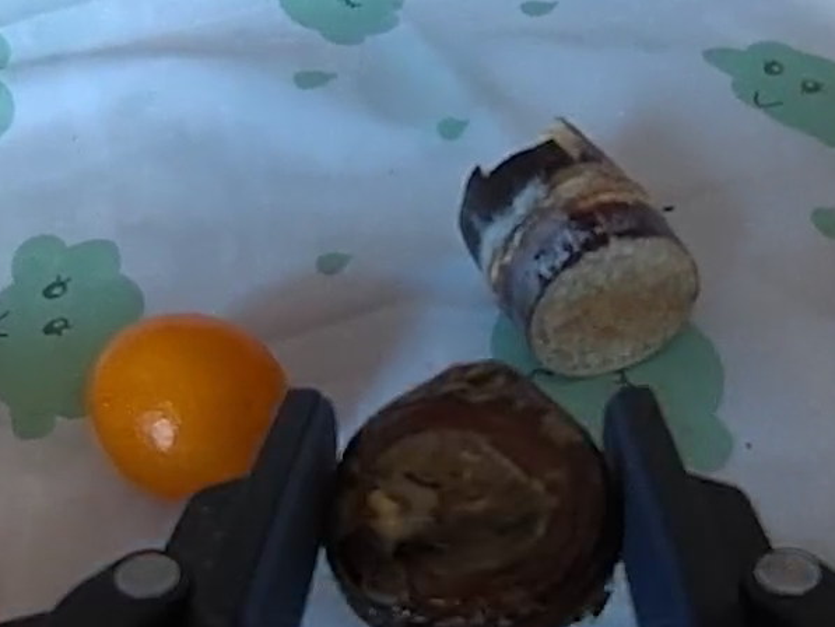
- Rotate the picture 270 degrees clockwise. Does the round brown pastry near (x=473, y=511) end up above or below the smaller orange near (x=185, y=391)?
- Above.
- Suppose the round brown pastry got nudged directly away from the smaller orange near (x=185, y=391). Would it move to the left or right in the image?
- Right.
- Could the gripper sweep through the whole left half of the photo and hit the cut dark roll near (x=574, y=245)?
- No.
